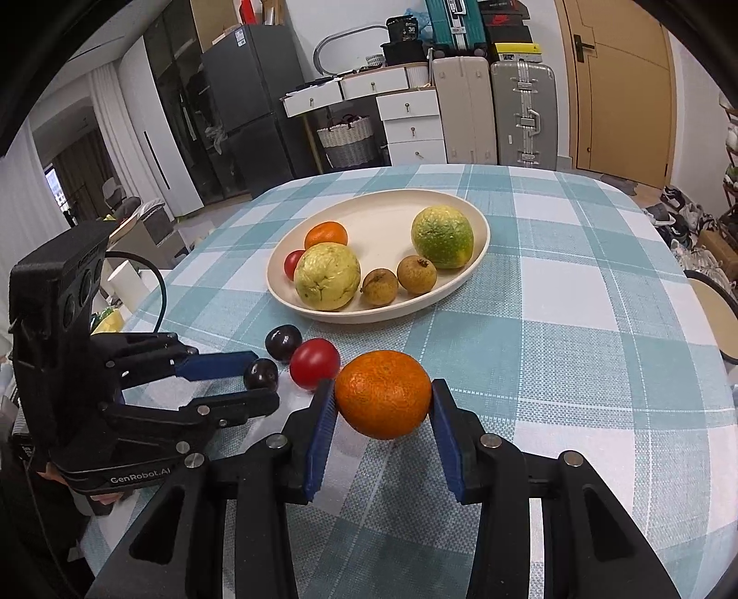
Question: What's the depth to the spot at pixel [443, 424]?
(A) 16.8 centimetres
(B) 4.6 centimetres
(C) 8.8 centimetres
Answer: C

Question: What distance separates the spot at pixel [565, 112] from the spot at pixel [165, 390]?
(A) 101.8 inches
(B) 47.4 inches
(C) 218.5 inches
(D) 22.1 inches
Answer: A

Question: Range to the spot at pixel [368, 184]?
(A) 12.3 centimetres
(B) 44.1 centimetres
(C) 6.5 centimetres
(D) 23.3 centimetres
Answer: B

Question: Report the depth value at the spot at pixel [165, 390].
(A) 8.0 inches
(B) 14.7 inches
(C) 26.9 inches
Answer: A

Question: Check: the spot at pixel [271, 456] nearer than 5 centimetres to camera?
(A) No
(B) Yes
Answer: A

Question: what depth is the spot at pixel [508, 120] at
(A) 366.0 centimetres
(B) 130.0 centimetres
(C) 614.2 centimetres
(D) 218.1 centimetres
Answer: B

